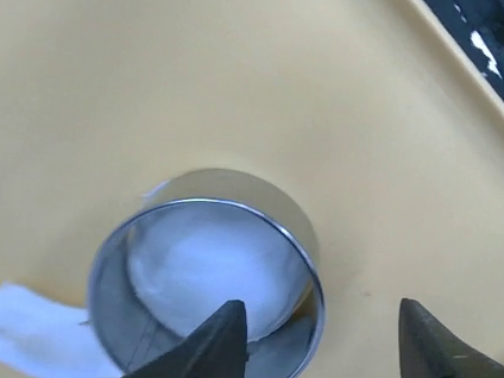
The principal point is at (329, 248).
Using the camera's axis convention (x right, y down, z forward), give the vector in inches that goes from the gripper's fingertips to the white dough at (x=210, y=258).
(-1.5, -0.6, 0.9)
